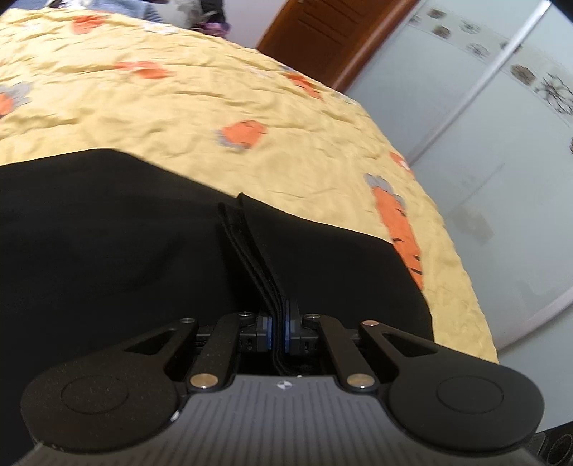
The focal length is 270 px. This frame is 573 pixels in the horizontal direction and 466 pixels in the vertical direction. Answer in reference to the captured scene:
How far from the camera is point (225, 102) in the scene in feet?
1.121

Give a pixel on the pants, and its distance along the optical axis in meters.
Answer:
(107,244), 0.136 meters

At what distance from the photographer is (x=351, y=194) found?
35.8 centimetres

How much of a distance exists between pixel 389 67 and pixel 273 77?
971 millimetres

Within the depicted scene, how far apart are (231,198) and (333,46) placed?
2.604 m

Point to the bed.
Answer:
(178, 107)

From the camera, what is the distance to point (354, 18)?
177.9 cm

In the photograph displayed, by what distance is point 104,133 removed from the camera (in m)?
0.196

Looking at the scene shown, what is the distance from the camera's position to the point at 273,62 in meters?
0.628

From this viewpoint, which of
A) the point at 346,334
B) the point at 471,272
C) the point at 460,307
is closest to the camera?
the point at 346,334

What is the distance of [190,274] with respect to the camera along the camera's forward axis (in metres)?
0.158

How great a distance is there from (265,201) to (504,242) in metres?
0.757

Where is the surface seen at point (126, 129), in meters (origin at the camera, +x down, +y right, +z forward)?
(-0.110, -0.154, 0.213)

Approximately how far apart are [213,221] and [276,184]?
0.391 feet

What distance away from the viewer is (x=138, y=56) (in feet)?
1.027

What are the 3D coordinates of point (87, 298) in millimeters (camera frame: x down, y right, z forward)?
(31, -107, 115)

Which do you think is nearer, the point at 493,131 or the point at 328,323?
the point at 328,323

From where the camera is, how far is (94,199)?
0.142m

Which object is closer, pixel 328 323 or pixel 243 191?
pixel 328 323
